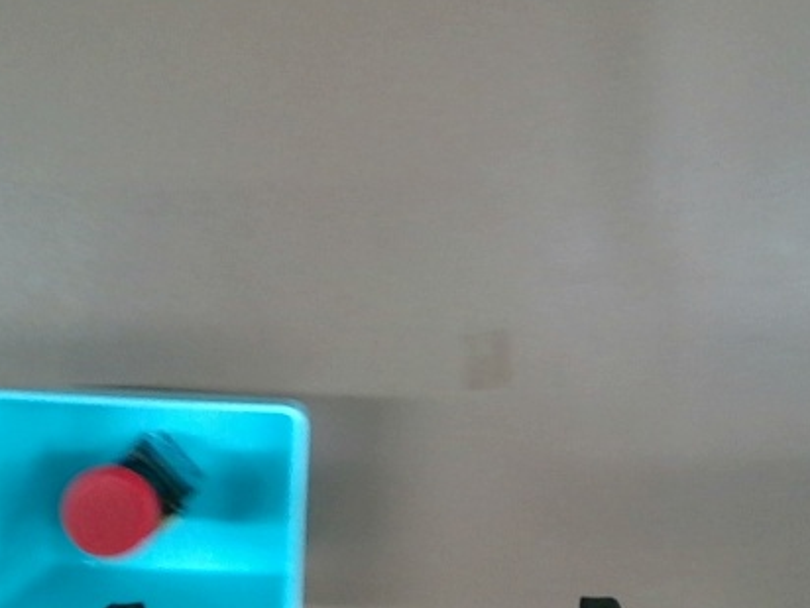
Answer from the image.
Q: Would you say the red button is wider than 60 millimetres? Return a boolean.
A: false
